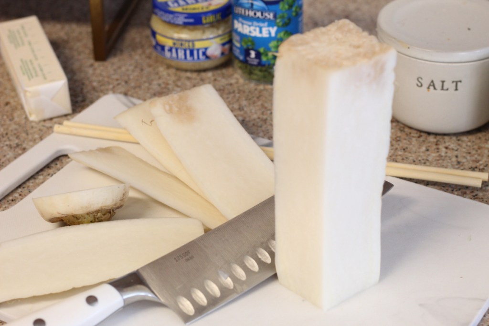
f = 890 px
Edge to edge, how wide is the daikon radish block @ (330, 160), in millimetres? 46 mm.
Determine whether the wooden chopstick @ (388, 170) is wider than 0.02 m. No.
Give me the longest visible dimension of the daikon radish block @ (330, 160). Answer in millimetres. 122 mm.
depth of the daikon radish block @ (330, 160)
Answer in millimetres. 369 mm.
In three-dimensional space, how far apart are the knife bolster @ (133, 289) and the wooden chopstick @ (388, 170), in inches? 6.5 in.
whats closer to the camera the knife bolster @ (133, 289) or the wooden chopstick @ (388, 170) The knife bolster.
